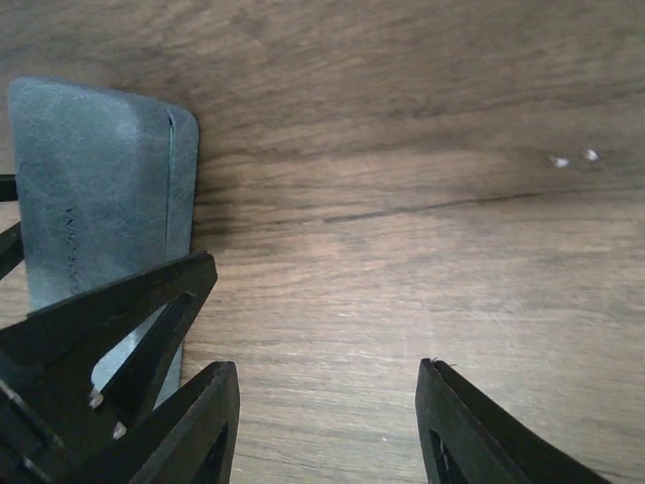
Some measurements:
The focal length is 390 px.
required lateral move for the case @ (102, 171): Left
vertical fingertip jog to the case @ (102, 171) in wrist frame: 3.3 centimetres up
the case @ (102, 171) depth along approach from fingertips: 7.0 centimetres
